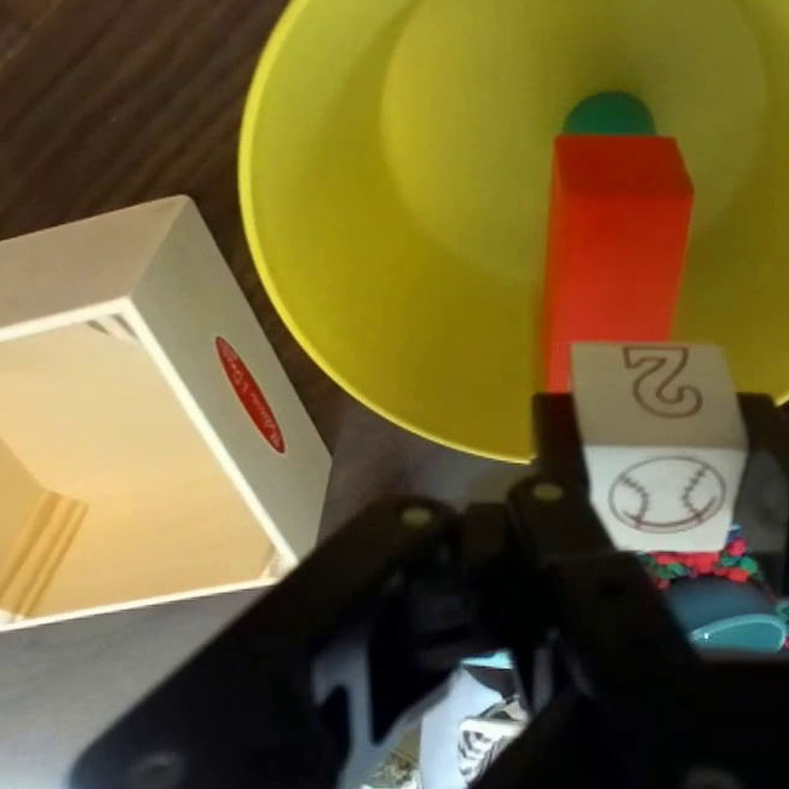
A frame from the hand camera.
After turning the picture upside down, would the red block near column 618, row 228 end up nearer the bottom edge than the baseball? yes
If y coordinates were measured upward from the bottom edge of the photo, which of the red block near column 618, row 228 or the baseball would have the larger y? the red block
